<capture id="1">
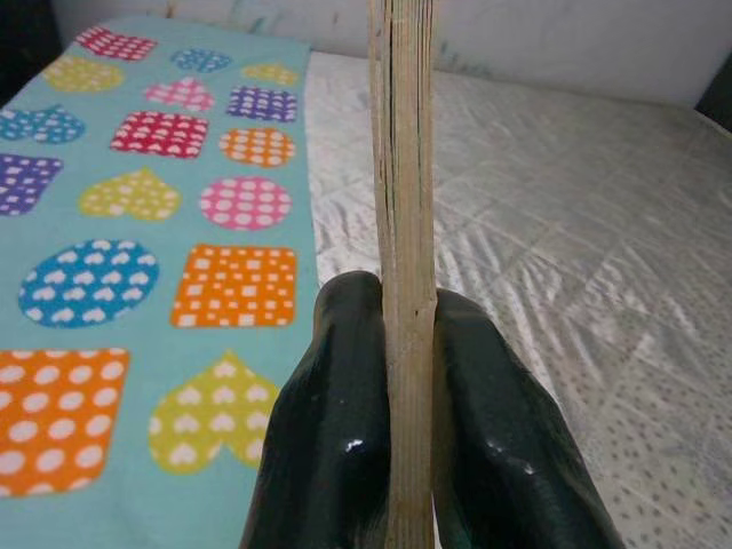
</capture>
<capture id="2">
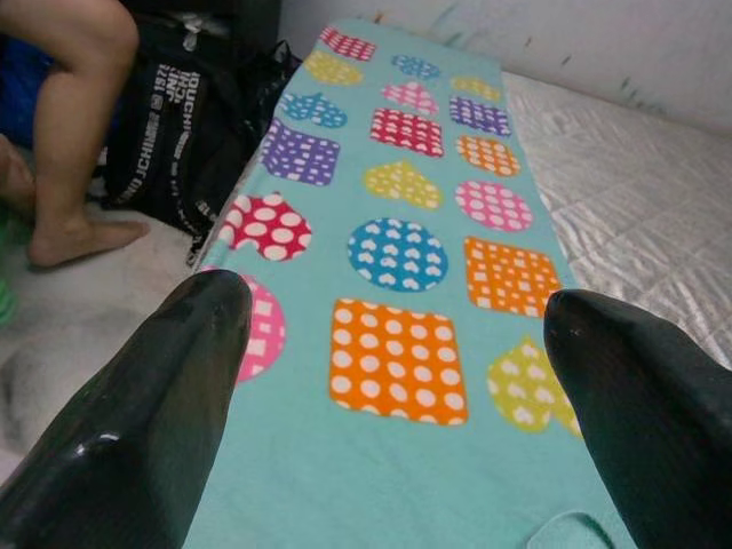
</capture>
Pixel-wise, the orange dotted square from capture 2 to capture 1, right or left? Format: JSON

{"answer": "left"}

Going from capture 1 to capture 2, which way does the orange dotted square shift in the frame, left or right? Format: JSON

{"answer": "right"}

